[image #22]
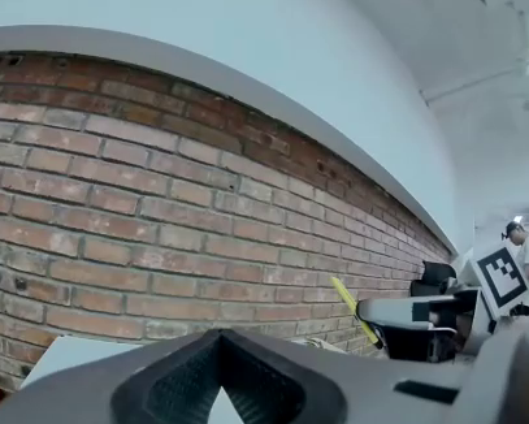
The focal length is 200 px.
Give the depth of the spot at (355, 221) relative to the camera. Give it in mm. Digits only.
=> 843
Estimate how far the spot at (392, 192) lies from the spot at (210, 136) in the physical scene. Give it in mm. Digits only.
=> 932
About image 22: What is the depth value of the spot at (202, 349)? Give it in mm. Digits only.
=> 76
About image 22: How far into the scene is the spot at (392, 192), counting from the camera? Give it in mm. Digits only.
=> 976
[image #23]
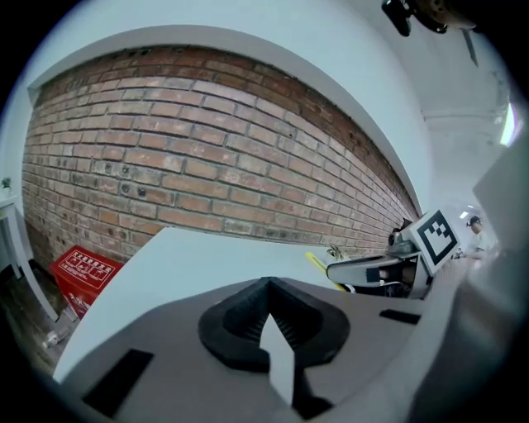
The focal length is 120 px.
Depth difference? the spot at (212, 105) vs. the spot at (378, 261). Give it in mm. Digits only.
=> 204
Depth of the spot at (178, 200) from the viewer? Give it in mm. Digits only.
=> 369
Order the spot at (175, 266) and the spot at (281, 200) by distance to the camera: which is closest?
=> spot at (175, 266)
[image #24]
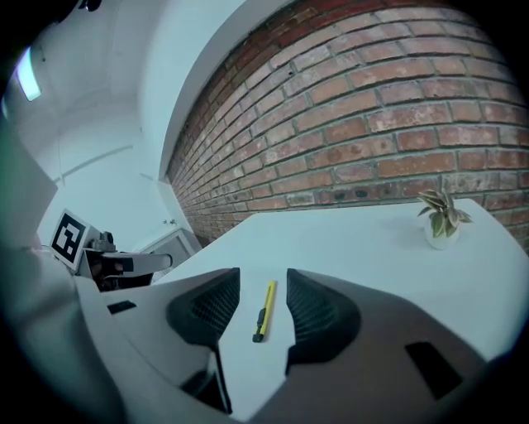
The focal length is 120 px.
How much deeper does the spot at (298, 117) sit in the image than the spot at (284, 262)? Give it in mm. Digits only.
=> 74
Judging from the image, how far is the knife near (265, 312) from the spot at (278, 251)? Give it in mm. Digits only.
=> 139
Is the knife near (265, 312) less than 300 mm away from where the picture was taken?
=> yes
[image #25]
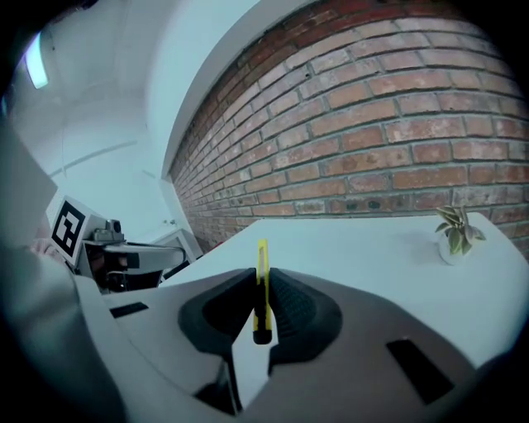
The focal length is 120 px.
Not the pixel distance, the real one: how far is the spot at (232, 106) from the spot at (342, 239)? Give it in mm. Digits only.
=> 633
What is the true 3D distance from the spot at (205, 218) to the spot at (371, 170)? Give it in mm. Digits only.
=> 1189
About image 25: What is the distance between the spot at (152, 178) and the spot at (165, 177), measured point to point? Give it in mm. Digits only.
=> 206
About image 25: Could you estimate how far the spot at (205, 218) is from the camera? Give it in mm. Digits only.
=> 1087
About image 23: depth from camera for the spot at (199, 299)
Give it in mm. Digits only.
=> 64
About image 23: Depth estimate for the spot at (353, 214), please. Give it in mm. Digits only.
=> 657
